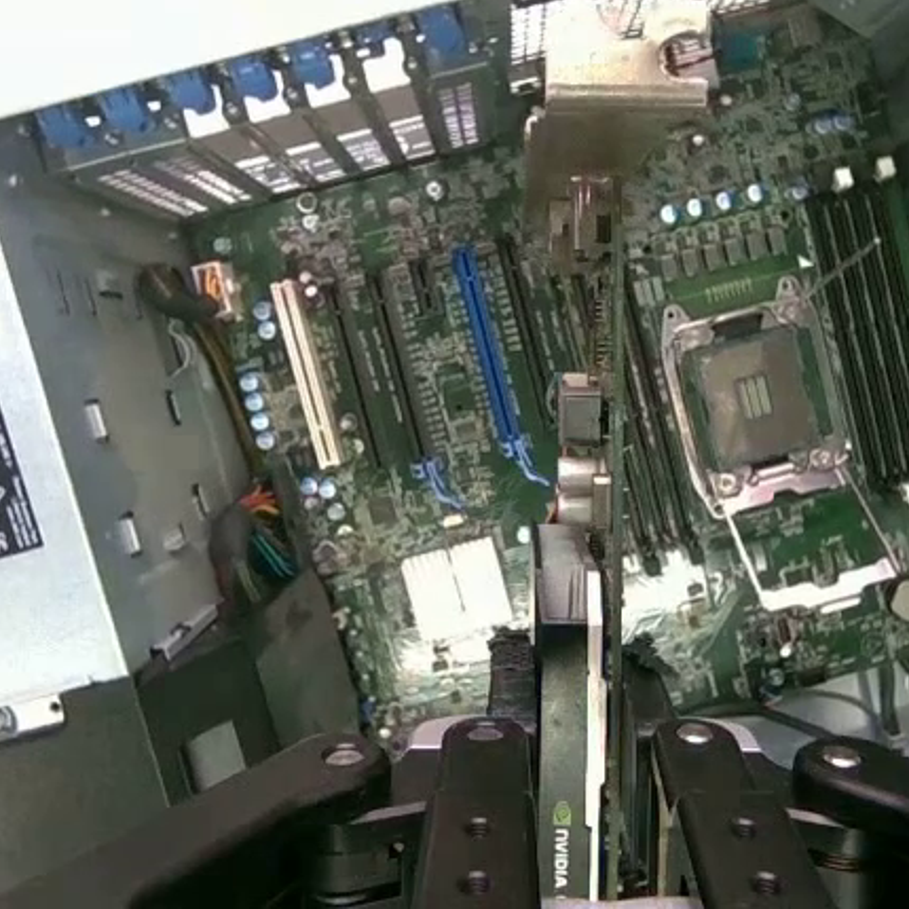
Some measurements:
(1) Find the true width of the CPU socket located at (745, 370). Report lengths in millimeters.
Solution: The CPU socket located at (745, 370): about 76 mm.
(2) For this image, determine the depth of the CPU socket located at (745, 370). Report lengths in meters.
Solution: Looks like 0.388 m.
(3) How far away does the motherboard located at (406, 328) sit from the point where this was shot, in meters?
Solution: Estimated at 0.383 m.
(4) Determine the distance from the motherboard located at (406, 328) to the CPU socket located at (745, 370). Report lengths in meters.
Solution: Roughly 0.158 m.
